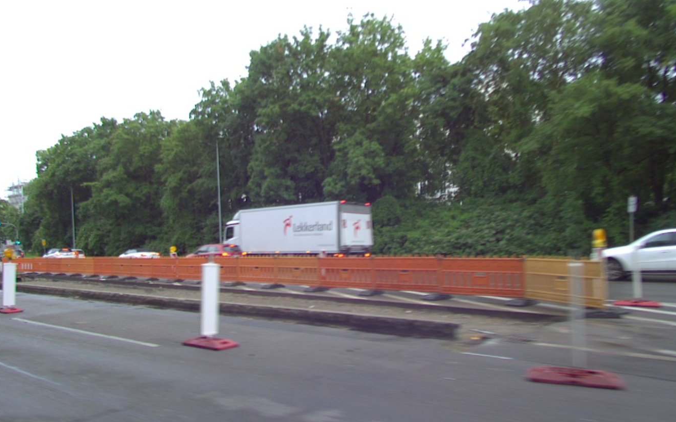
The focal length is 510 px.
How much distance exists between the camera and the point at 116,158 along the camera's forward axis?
51580mm

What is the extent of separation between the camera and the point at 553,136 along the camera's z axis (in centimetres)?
2364

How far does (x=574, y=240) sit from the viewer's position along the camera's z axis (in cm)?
2356

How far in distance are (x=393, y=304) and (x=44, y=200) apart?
240 feet

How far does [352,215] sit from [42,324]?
16538 mm

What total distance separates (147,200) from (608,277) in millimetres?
51518

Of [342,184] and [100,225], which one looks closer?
[342,184]

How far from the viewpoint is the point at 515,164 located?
111ft

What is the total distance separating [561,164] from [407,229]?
10217 mm

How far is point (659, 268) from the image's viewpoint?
17.4 meters

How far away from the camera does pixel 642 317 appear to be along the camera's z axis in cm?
947

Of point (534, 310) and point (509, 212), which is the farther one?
point (509, 212)

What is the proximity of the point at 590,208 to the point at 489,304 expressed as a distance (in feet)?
52.6

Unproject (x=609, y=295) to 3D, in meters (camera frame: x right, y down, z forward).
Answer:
(5.16, 1.58, 9.97)

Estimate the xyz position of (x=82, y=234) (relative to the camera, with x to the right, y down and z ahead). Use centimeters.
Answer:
(-3144, 284, 6082)

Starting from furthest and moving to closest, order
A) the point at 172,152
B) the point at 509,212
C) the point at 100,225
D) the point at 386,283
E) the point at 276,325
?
the point at 100,225 → the point at 172,152 → the point at 509,212 → the point at 386,283 → the point at 276,325

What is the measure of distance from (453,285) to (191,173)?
3906cm

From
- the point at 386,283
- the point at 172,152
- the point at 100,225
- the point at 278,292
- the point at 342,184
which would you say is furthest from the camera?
the point at 100,225

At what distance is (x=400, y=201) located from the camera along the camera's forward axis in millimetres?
33980

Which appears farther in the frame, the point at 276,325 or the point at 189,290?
the point at 189,290

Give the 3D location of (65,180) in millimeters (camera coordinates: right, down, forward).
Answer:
(-34844, -3841, 63338)

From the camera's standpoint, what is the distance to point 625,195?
23.7 meters

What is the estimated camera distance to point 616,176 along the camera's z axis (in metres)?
23.0
